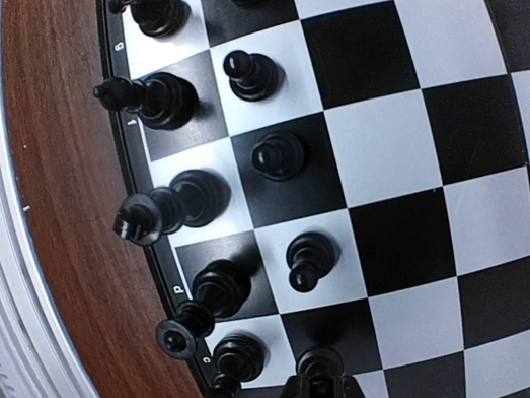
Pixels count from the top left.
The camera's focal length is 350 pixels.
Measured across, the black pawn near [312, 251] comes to 0.6 in.
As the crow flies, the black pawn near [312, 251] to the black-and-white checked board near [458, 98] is 2.6 in.
